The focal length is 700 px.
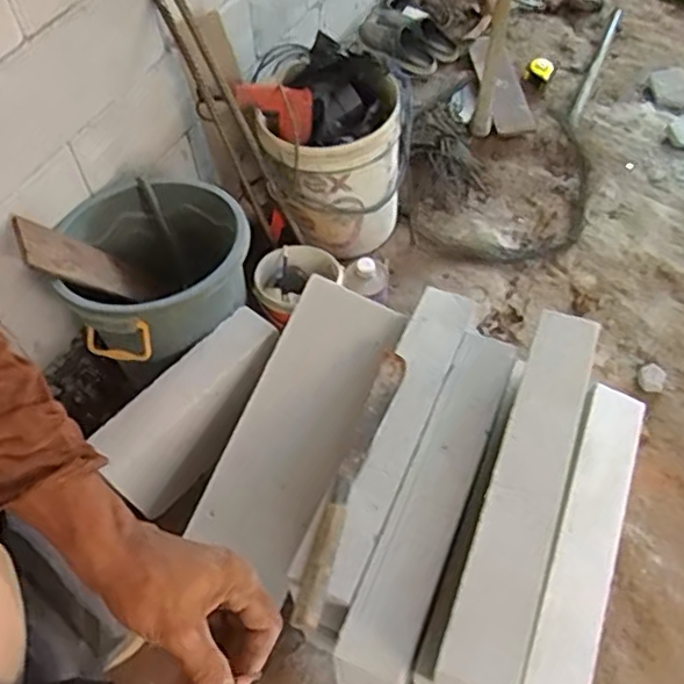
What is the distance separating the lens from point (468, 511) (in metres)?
1.03

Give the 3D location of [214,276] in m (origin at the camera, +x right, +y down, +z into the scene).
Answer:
(-0.234, -0.119, 1.296)

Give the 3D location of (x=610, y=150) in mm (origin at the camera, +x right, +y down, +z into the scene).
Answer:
(730, -521, 1883)

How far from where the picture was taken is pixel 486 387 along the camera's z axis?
1165 mm

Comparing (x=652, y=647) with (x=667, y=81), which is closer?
(x=652, y=647)

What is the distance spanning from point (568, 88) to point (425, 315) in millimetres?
1085

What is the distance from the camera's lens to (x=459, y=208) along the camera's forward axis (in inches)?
71.36

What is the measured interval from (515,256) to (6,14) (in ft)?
3.84

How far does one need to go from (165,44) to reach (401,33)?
856 millimetres

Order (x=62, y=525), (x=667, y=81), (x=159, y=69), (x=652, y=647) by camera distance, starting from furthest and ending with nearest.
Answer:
(x=667, y=81)
(x=159, y=69)
(x=652, y=647)
(x=62, y=525)

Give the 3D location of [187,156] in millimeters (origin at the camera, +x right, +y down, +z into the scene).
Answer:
(-364, -438, 1671)

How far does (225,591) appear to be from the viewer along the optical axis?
44.2 centimetres

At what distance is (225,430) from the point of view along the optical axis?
1307 millimetres

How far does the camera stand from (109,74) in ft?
4.42

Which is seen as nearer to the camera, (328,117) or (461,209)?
(328,117)

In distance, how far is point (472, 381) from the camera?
1182 mm

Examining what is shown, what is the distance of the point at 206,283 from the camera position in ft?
4.22

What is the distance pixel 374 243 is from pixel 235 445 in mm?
744

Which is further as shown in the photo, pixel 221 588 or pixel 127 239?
pixel 127 239

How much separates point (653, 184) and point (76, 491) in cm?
177.9

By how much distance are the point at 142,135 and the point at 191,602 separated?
1.28m

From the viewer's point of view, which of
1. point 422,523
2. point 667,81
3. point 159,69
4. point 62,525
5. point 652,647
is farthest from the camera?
point 667,81

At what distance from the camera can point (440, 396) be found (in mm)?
1182
